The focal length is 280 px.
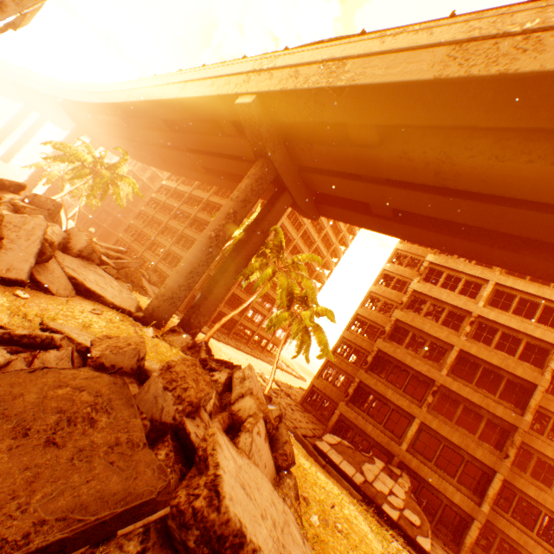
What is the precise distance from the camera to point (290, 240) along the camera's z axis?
4525cm

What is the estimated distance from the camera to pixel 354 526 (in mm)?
10367

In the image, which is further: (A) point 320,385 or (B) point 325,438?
(A) point 320,385

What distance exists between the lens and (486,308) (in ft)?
68.7

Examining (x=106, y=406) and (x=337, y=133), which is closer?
(x=106, y=406)

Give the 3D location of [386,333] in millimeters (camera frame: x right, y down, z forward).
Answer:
(9234, 4781, 23359)

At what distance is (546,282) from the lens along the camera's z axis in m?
23.0

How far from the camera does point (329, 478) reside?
15758 mm

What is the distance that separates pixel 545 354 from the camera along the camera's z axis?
20.1 m

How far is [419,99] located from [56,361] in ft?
48.6

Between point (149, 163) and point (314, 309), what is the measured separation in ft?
138

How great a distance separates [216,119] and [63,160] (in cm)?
1723

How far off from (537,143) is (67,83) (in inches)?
2401

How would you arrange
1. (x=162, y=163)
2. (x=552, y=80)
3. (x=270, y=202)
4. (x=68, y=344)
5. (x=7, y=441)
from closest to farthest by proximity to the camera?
(x=7, y=441) → (x=68, y=344) → (x=552, y=80) → (x=270, y=202) → (x=162, y=163)

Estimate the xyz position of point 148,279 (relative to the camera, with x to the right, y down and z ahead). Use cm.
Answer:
(-1273, 21, 2742)

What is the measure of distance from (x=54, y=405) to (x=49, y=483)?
1109mm

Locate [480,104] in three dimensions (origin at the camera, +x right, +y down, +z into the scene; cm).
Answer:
(732, -620, 995)

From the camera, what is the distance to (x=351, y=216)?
22.1 meters

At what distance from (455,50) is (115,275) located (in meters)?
21.2

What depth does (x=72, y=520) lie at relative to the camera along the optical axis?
2.41 meters

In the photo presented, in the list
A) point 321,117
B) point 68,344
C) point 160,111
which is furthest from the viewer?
point 160,111

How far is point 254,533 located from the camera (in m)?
3.76

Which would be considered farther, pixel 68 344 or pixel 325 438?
pixel 325 438
